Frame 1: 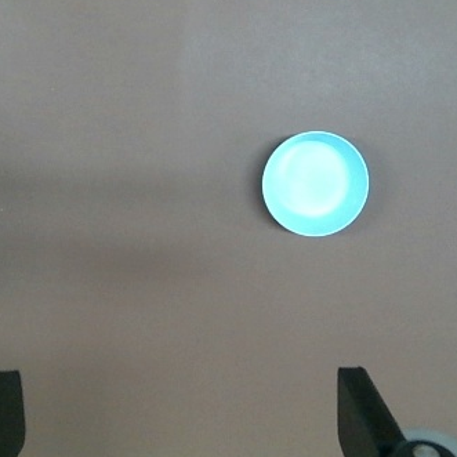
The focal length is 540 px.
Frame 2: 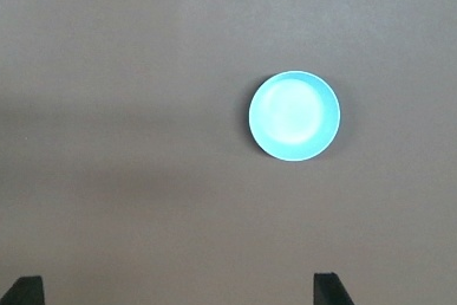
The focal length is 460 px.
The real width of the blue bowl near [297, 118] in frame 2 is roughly 123 mm.
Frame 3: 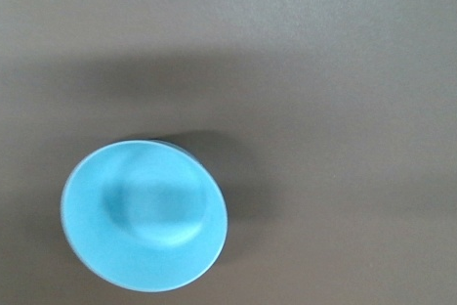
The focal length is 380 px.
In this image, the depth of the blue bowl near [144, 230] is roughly 315 mm.
